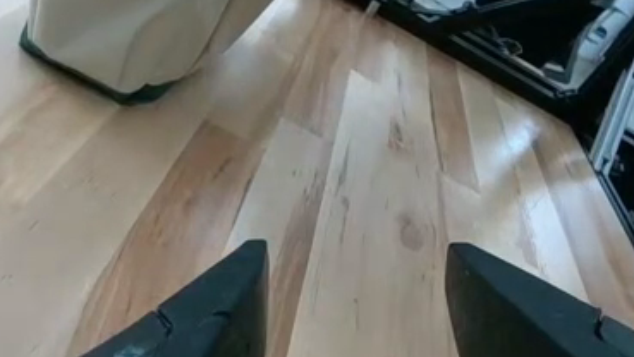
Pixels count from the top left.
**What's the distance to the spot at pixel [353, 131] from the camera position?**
About 17.3in

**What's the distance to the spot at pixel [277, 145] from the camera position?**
About 14.6in

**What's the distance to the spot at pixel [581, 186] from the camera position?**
About 23.6in

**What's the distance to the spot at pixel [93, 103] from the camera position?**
About 12.3in

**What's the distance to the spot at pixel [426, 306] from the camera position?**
About 12.7in

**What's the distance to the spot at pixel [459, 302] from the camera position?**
About 3.8in

